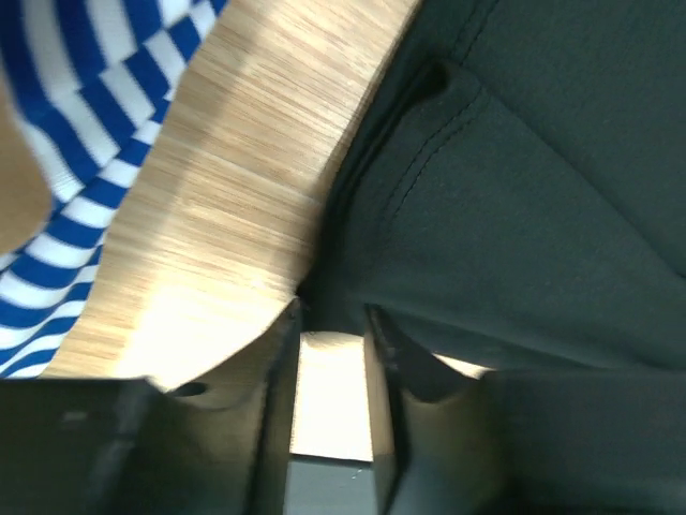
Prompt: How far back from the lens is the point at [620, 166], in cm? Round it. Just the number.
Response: 18

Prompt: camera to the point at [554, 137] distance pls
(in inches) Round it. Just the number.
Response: 7

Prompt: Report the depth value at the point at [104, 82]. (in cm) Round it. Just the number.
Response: 7

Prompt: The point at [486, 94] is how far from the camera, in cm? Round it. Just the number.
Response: 15

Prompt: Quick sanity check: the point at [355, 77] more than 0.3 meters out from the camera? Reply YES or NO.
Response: NO

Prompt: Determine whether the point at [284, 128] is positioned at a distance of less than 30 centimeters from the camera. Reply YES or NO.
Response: YES

